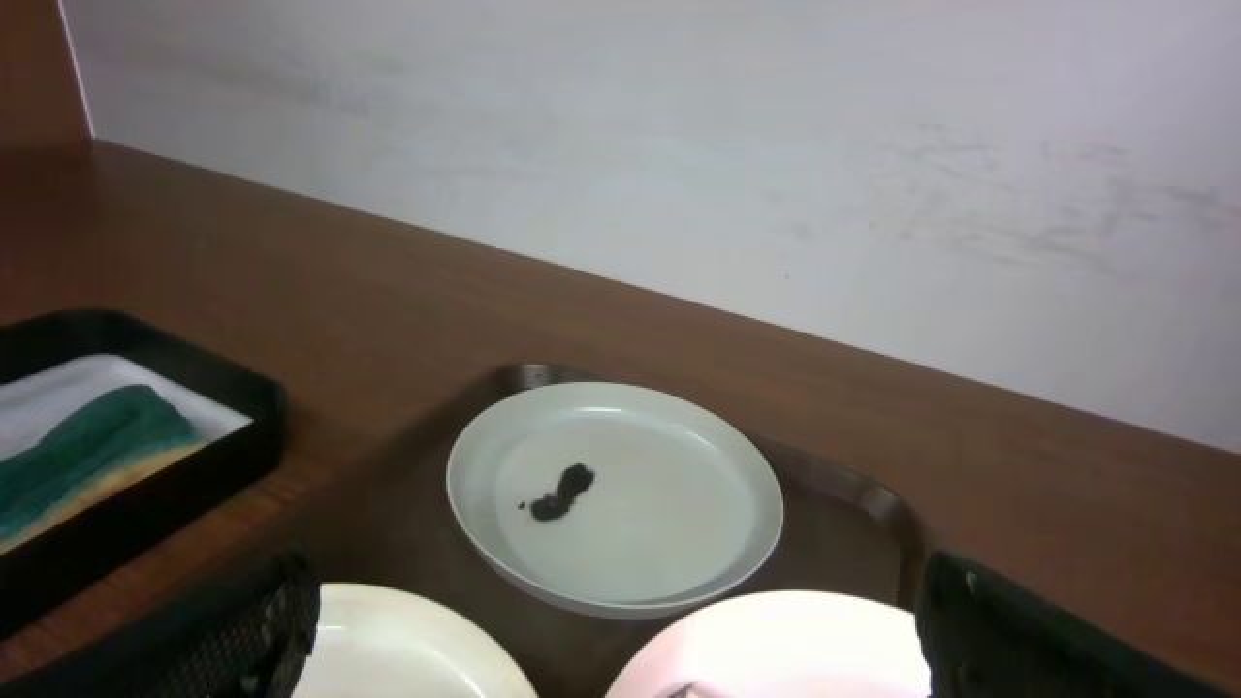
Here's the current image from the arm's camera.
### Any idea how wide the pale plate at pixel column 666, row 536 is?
Maybe 7.4 inches.

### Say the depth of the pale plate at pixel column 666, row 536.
Around 13.7 inches.

